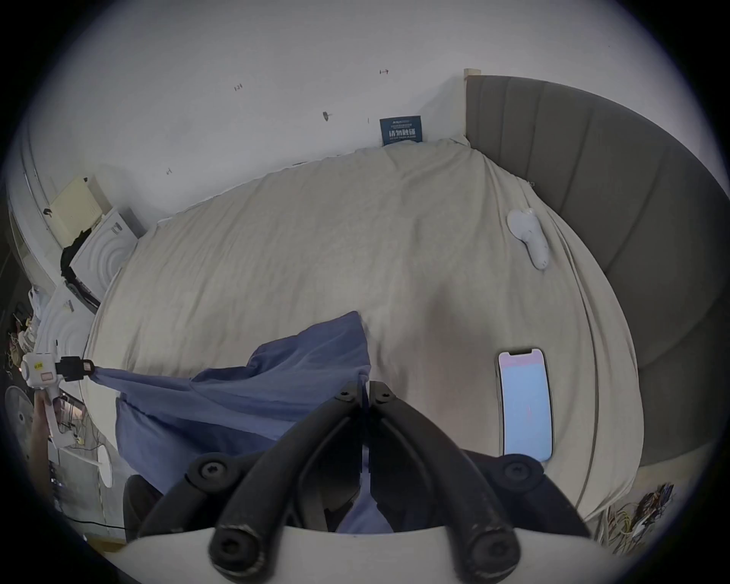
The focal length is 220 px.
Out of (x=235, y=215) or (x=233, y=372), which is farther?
(x=235, y=215)

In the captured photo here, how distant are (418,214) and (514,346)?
0.957 feet

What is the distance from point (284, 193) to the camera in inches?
23.80

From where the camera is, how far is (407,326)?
0.907ft

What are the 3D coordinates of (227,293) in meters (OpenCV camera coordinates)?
(-0.274, 0.003, 0.377)

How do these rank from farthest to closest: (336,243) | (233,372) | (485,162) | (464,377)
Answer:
(485,162) > (336,243) > (233,372) > (464,377)

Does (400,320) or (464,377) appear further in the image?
(400,320)

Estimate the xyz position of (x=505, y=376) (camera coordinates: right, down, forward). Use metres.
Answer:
(0.167, 0.100, 0.209)

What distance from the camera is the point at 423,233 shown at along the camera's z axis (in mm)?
365

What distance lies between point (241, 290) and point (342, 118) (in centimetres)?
82.6

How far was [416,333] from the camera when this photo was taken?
10.60 inches

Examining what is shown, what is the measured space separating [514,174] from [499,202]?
0.574ft

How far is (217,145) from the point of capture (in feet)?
2.399

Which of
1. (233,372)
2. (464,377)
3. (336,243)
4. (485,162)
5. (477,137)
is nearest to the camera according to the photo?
(464,377)

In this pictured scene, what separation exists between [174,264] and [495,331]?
2.764 ft

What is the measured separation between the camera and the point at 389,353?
0.261m

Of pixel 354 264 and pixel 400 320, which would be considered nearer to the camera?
pixel 400 320

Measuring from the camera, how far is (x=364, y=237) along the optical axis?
388 mm

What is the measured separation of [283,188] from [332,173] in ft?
0.557

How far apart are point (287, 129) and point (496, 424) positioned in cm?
114.2

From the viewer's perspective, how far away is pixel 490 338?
24.2cm

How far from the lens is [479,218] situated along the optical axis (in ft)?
1.184

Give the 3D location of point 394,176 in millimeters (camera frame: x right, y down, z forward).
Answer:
(77, -305, 517)
